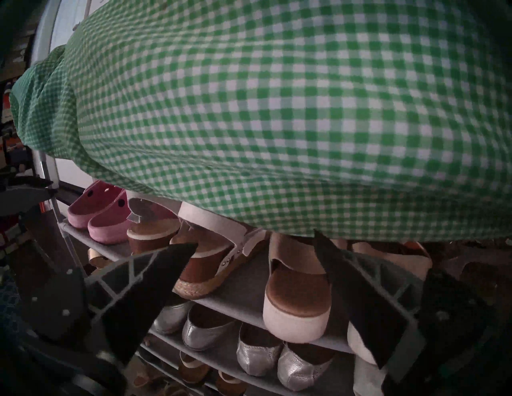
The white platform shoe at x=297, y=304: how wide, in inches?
2.4 in
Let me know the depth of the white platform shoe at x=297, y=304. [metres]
0.157 m
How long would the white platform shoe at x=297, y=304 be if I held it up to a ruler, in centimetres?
9.5 cm
